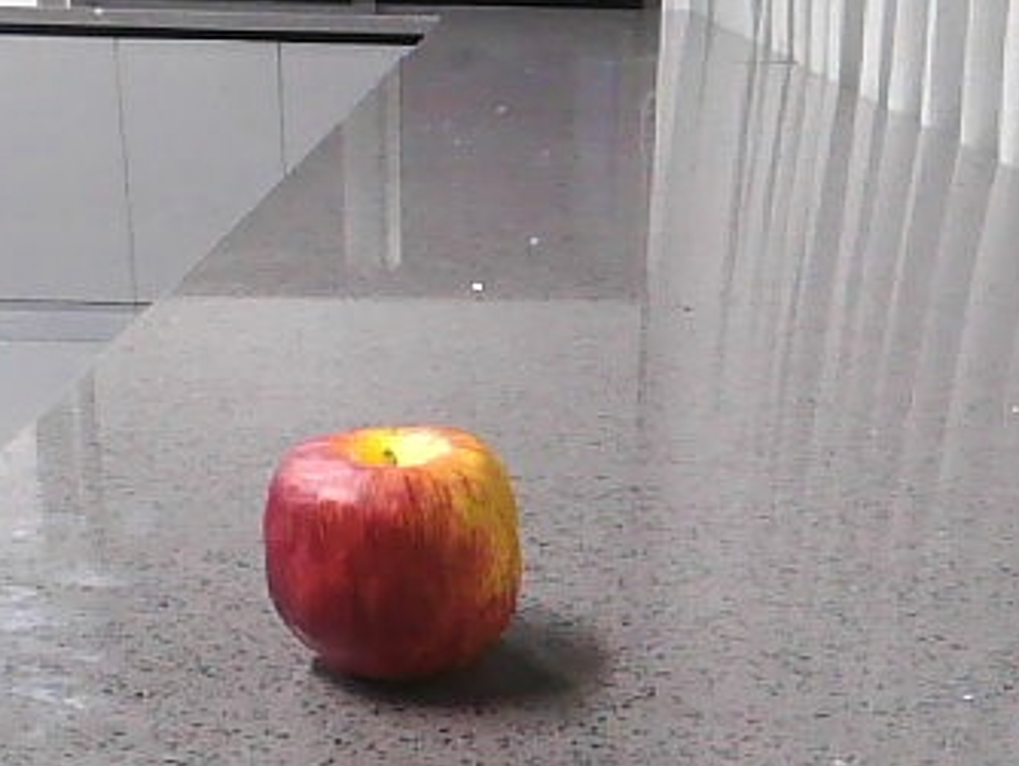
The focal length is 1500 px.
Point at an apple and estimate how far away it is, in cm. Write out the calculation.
Location: (395, 553)
Endpoints: (266, 553), (520, 553)
Size in the image = 520 − 266 = 254 px
Real size ≈ 6.9 cm
Distance = focal length × real size ÷ size in the image = 1500 × 6.9 ÷ 254 = 40.7 cm
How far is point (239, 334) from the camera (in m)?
0.793
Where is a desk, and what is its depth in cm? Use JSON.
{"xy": [990, 605], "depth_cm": 48.0}
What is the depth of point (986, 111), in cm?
152.8
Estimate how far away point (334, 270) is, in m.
0.950
